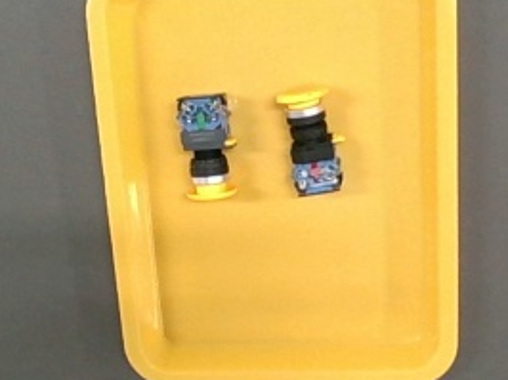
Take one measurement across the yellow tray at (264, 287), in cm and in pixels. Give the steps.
Physical span ≈ 26.6 cm
Opposite edges: (104, 171), (455, 166)
Apparent span = √((455 − 104)² + (171 − 166)²) = 351 px
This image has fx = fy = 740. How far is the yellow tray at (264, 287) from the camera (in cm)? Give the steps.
Distance = focal length × physical span / apparent span = 740 × 26.6 / 351 = 56.1 cm
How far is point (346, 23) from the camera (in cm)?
55.2
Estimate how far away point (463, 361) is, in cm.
60.8
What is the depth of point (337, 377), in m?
0.59
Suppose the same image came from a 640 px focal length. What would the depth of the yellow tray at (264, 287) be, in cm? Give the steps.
Distance = focal length × physical span / apparent span = 640 × 26.6 / 351 = 48.5 cm
